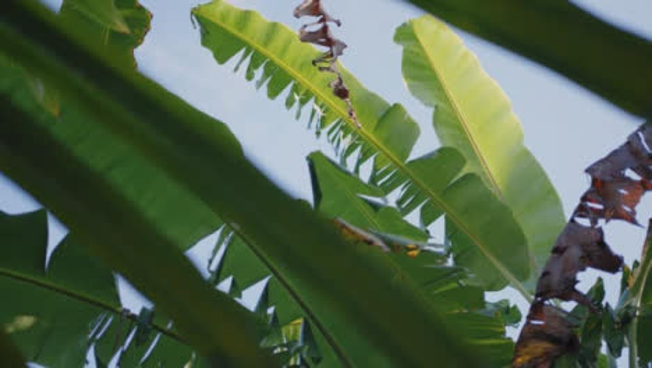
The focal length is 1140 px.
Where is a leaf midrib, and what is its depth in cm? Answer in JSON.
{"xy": [381, 149], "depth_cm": 446.7}
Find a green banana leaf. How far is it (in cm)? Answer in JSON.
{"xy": [481, 127], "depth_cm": 477.2}
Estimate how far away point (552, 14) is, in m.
1.84
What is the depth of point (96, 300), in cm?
359.1
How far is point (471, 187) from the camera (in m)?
4.12
